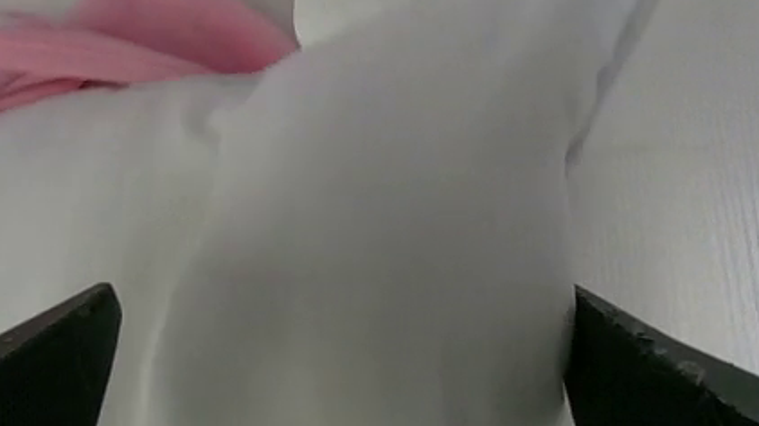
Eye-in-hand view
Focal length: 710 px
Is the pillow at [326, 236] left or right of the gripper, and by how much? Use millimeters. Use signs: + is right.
-2

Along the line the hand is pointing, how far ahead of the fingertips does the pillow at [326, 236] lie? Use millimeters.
11

